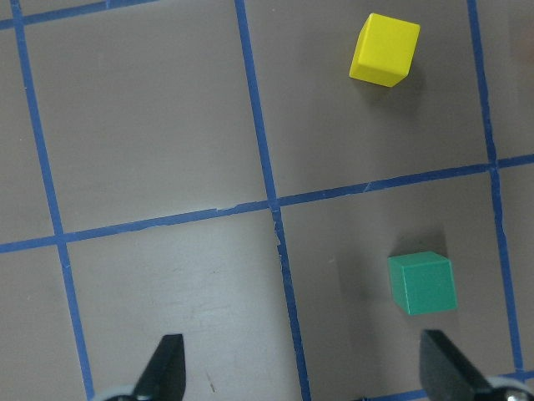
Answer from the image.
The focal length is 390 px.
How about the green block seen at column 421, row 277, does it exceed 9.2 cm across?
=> Nope.
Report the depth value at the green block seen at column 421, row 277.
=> ~37.1 cm.
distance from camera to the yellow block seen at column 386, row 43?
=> ~36.2 cm.
